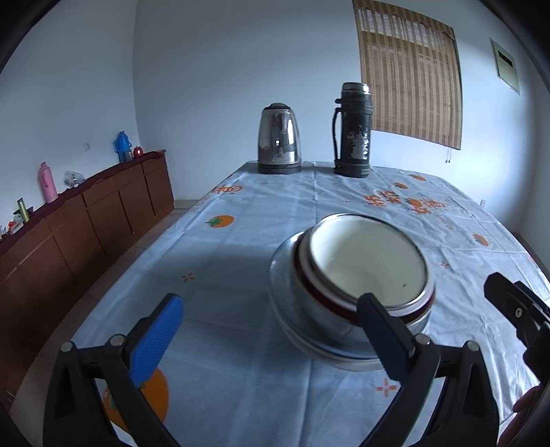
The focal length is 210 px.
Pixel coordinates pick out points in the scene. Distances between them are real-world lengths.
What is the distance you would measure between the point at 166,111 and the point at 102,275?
1859 mm

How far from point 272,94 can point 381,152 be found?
1.167 m

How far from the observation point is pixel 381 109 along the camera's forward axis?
1.496 meters

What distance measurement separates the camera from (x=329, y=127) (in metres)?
1.699

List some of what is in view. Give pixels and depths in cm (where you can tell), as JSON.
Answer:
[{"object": "dark thermos", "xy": [353, 131], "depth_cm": 58.3}, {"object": "steel kettle", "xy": [279, 139], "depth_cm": 65.3}, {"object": "wooden sideboard", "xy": [86, 220]}]

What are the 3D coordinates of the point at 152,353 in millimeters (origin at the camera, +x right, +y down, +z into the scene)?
(-50, 51, 70)

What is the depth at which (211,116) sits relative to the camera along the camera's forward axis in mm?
1862

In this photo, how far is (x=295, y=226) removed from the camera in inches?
15.16

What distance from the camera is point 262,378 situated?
0.519 feet

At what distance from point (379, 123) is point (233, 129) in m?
1.427

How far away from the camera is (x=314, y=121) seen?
1.699 meters

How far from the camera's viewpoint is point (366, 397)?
0.422 ft

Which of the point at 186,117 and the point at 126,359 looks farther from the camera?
the point at 186,117

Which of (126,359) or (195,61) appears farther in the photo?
(195,61)

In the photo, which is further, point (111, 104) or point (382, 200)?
point (111, 104)

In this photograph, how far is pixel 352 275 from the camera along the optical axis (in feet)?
0.561

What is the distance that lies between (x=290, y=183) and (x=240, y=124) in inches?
63.17

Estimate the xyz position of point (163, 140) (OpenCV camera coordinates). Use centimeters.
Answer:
(-125.2, -113.1, 209.3)
